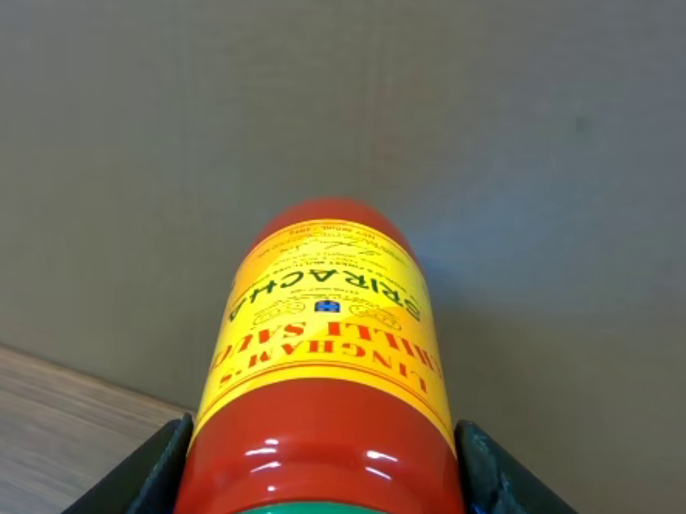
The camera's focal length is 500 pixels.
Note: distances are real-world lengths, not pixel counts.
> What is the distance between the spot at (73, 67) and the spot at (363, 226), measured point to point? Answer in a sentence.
As the crow flies, the spot at (73, 67) to the spot at (363, 226) is 19.6 cm.
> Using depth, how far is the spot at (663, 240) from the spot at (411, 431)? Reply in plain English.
Straight-line distance, the spot at (663, 240) to the spot at (411, 431): 15.6 cm.
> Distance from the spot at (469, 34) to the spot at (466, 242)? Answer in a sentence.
In the real scene, the spot at (466, 242) and the spot at (469, 34) are separated by 8.0 cm, point to point.
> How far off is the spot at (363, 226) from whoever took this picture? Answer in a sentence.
The depth of the spot at (363, 226) is 12.3 cm.
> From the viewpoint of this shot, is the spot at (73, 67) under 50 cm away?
yes
